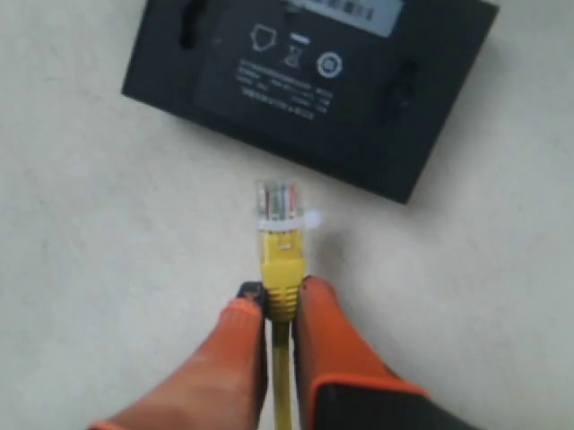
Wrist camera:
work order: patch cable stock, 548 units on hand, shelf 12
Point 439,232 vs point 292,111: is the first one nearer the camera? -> No.
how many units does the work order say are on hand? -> 548 units
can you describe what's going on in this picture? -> an orange and black gripper is holding a yellow cable with a clear plastic connector on its end. just past the connector is a black box-shaped device with a label and some printed symbols on it, lying on a pale surface. the image is a bit blurry.
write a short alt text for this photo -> a gripper holds a yellow cable with a clear plug near a black device on a light surface.
